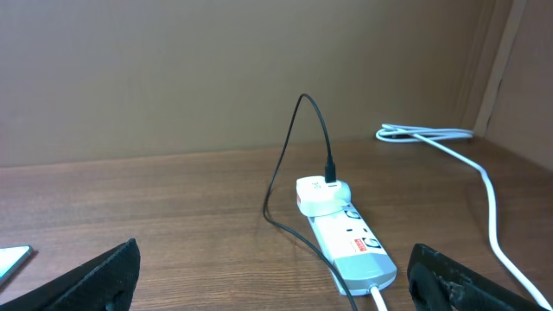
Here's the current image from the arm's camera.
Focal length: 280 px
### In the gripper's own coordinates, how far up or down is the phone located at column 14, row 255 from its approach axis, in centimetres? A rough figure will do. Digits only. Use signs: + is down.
19

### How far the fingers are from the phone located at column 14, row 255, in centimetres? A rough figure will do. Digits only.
43

